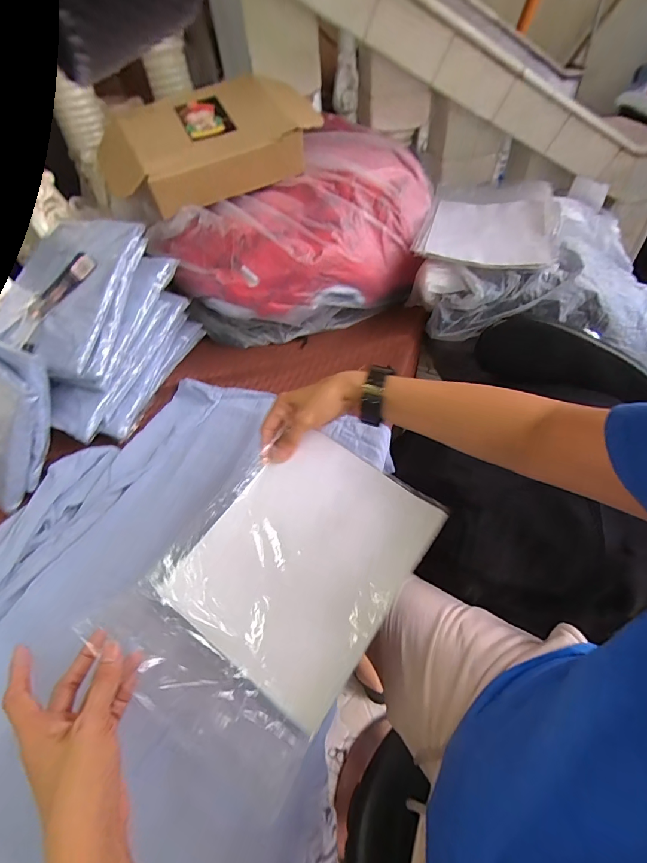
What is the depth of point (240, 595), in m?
0.39
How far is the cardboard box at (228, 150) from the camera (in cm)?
68.4
